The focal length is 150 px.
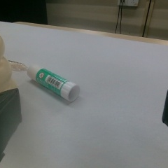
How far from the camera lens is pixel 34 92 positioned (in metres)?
0.230

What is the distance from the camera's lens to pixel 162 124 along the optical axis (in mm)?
180

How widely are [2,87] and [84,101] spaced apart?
0.345 ft

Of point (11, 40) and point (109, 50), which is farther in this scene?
point (11, 40)

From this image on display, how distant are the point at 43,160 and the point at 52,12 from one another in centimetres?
178.0

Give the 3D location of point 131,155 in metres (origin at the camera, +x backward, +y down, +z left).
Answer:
(-0.150, 0.069, -0.046)

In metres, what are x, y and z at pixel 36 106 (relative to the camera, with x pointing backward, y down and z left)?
(-0.205, 0.031, 0.066)

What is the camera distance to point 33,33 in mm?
463

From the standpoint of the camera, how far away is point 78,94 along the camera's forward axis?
0.708 ft

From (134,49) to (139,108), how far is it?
0.633 feet

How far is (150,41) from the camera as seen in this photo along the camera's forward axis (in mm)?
452

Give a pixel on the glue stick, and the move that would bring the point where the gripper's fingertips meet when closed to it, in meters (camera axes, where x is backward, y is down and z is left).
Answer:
[54,82], offset (-0.099, -0.009, 0.046)

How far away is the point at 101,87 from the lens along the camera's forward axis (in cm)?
23.9

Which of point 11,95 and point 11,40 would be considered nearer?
point 11,95

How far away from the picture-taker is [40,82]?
0.753ft

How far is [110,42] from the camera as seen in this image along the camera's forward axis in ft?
1.285

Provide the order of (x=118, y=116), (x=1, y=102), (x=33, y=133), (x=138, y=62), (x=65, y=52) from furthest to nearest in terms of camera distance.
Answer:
(x=65, y=52)
(x=138, y=62)
(x=118, y=116)
(x=33, y=133)
(x=1, y=102)

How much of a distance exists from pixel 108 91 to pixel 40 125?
0.356 ft
